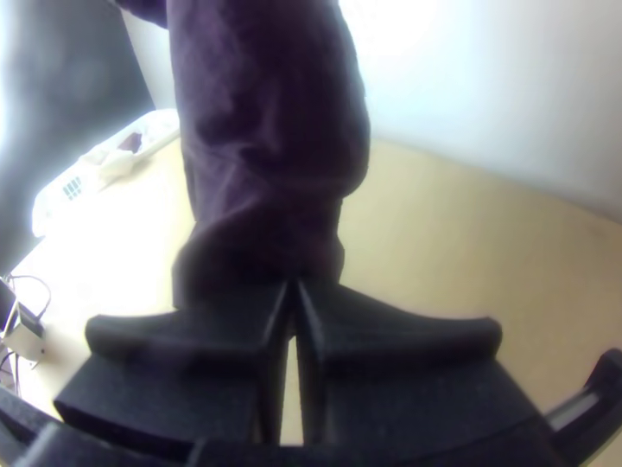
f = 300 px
What's the depth of the spot at pixel column 126, row 35 in this frame? Round it.
Approx. 1.07 m.

what's the real distance the spot at pixel column 434, row 207 to the spot at pixel column 506, row 25
Round it.
Approx. 0.34 m.

Find the difference in distance from the camera, the spot at pixel column 66, row 75 versus the spot at pixel column 434, row 207. Round it.
Approx. 0.53 m.

Tell me how far into the scene the spot at pixel column 85, row 113 sits, measured from the camera. Round it.
Approx. 1.10 m.

In the actual world, the spot at pixel column 66, row 75 is how far from the spot at pixel column 126, row 35? Round it.
Approx. 0.39 m.

Less than 0.3 m from the camera: is that where the spot at pixel column 189, row 229 is?
No.

